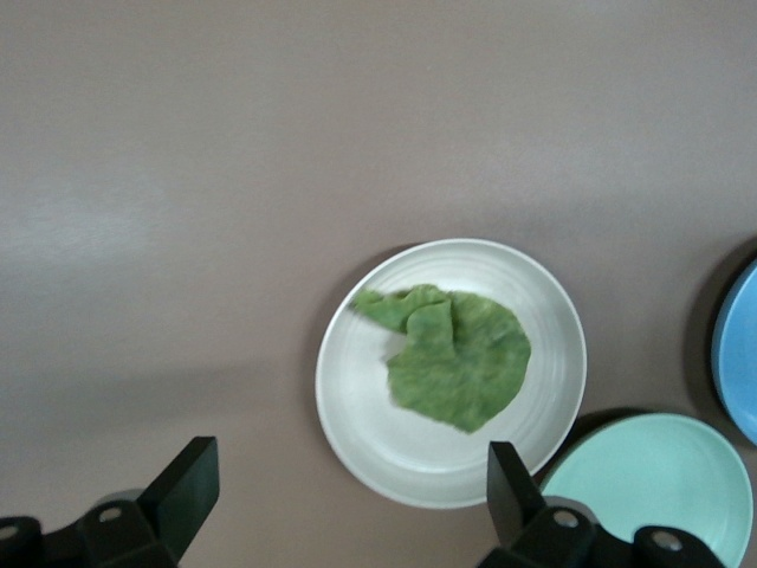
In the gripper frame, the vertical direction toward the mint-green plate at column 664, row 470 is down.
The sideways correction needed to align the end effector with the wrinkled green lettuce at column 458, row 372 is 6.6 cm to the right.
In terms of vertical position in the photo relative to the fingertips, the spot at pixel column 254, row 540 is further down.
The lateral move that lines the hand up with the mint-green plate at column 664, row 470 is 24.7 cm to the right.
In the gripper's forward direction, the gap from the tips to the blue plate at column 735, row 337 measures 20.4 cm.
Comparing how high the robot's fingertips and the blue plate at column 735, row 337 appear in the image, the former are lower.
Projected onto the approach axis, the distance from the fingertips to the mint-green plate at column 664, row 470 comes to 20.9 cm.
